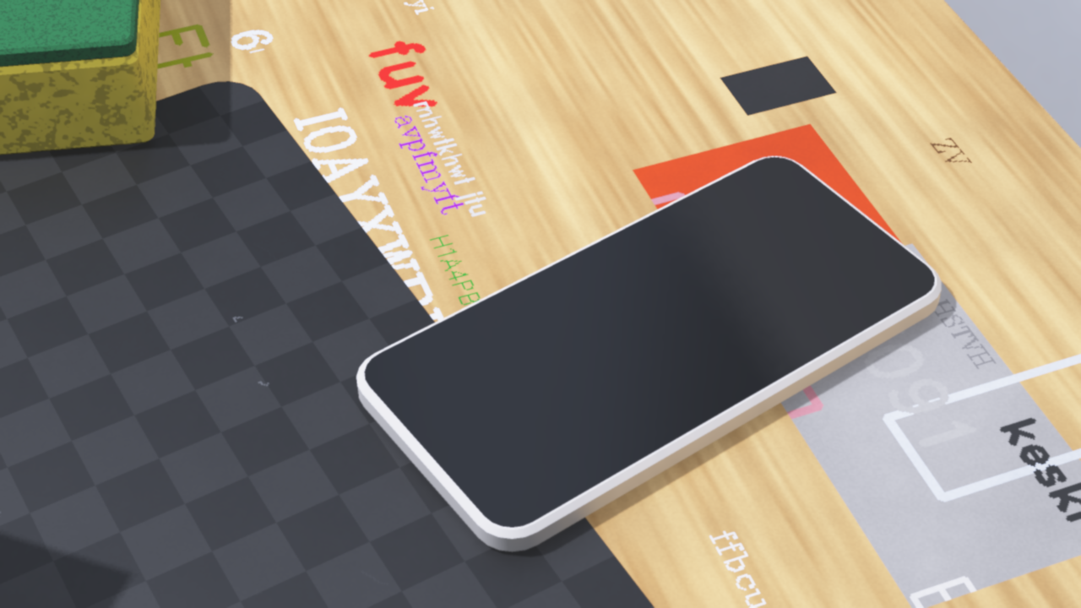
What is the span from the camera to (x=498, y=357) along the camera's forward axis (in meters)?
0.46

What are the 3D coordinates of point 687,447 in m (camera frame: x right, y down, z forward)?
(0.036, 0.035, 0.438)

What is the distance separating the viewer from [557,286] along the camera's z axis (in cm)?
47.4

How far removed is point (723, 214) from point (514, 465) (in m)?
0.11

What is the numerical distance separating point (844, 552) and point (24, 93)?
0.870ft

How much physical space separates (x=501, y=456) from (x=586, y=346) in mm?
42

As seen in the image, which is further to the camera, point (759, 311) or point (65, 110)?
point (65, 110)

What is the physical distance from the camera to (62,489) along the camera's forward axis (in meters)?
0.44

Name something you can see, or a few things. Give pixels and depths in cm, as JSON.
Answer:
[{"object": "phone", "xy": [642, 349], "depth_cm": 45.8}]

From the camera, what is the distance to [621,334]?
46.1cm

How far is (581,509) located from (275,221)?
13.8cm

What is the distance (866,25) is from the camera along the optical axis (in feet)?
1.86

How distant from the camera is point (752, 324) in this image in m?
0.46

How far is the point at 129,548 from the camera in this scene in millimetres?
424

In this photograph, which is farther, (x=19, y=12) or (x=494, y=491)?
(x=19, y=12)

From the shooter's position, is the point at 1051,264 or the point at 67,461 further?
the point at 1051,264

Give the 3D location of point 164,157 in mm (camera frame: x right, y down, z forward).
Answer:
(-111, -43, 526)

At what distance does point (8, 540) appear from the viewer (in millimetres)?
426
